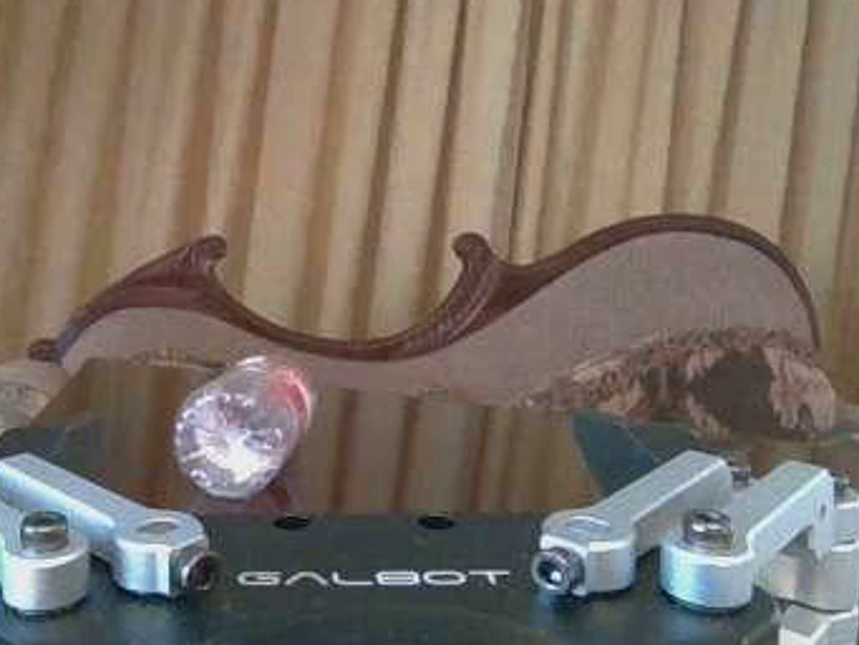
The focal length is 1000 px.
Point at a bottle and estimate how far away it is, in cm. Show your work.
Position in the image: (245, 419)
Opposite edges: (205, 385), (283, 463)
Size in the image = √((283 - 205)² + (463 - 385)²) = 110 px
Actual size ≈ 6.4 cm
Distance = focal length · actual size / size in the image = 1000 · 6.4 / 110 = 58.2 cm
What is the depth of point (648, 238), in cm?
214.3
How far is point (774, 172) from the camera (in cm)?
275.3
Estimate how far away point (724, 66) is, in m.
2.755
